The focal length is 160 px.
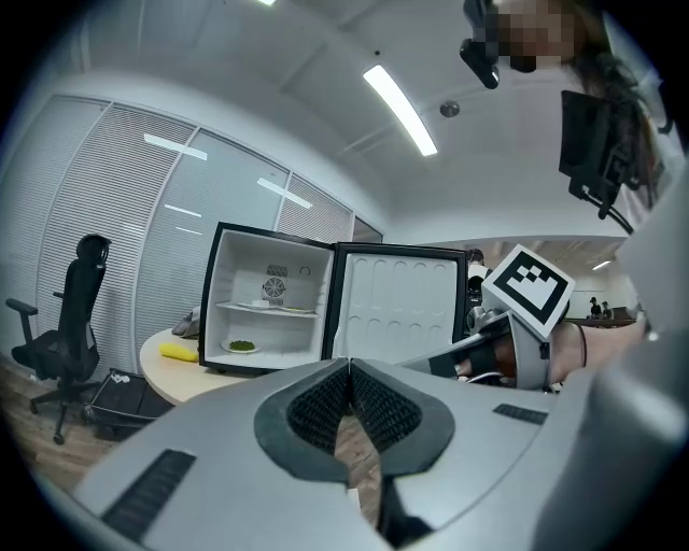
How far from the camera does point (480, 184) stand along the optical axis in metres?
2.06

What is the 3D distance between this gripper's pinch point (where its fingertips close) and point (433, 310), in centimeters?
39.7

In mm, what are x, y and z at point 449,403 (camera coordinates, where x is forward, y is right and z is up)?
(50, 42, -52)

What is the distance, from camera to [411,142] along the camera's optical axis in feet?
6.82

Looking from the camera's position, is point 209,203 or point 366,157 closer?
point 209,203

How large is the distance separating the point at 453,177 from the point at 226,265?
3.51 meters

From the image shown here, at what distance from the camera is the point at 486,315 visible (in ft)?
0.34

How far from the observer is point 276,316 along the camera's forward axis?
65.1cm

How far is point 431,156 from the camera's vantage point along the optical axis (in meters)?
2.26

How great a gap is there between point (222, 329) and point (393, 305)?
1.998 ft

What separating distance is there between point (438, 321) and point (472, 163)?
3.41 m

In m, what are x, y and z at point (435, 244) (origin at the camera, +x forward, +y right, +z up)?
(2.530, 1.513, 0.540)

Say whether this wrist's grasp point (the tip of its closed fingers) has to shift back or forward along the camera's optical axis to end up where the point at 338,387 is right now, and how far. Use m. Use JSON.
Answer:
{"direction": "back", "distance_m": 0.019}

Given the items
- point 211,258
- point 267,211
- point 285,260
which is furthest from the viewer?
point 267,211

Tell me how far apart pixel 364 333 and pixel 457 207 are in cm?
294.7

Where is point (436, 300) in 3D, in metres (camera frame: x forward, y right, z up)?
(0.425, 0.256, -0.069)

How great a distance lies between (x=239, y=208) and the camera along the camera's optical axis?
50.92 inches

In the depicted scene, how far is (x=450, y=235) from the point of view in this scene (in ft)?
7.80

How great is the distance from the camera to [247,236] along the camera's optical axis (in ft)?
1.52

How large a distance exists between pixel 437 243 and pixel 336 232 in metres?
1.71

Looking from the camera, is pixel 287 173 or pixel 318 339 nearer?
pixel 318 339

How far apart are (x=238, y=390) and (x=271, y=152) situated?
217.1cm

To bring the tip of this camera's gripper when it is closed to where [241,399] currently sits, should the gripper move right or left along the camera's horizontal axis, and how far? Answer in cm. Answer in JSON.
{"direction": "left", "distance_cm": 5.4}

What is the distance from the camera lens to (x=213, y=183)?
1.10m

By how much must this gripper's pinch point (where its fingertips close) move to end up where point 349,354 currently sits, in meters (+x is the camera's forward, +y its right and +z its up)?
(0.360, 0.002, -0.186)

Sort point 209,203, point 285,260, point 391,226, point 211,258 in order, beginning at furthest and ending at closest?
point 391,226, point 209,203, point 285,260, point 211,258
